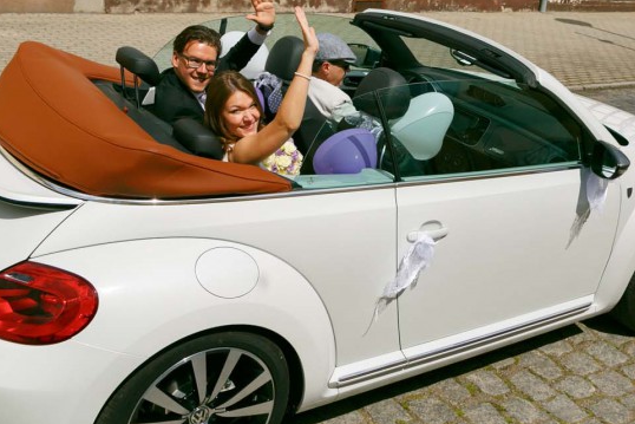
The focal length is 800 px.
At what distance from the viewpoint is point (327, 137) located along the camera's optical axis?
3.20 metres

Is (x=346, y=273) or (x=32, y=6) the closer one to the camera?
(x=346, y=273)

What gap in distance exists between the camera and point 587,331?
4301mm

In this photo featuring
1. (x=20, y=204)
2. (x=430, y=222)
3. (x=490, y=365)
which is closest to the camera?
(x=20, y=204)

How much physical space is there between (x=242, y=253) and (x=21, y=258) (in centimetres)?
69

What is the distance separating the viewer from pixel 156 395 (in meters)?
2.64

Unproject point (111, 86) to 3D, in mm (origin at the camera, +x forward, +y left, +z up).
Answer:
(3840, 989, 603)

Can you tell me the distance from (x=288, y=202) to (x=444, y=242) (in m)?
0.72

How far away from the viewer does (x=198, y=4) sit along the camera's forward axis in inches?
479

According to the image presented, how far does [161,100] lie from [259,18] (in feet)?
2.13

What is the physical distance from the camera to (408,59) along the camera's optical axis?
4.23 metres

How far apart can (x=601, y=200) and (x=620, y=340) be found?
3.13ft

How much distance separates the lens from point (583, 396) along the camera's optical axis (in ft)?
12.2

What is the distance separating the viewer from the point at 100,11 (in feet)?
37.8

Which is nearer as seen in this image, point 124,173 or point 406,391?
point 124,173

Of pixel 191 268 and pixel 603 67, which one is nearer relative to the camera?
pixel 191 268

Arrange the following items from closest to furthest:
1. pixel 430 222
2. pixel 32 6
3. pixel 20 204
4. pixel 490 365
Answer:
pixel 20 204 → pixel 430 222 → pixel 490 365 → pixel 32 6

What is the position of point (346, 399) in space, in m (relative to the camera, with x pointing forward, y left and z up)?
(3.58, -0.13, -0.82)

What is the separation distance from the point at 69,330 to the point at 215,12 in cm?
1044

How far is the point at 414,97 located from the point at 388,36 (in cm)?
109

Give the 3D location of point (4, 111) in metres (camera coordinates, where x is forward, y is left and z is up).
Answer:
(3.04, 1.19, 0.38)

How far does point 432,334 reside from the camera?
336cm

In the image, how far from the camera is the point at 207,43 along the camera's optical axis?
4.00 meters
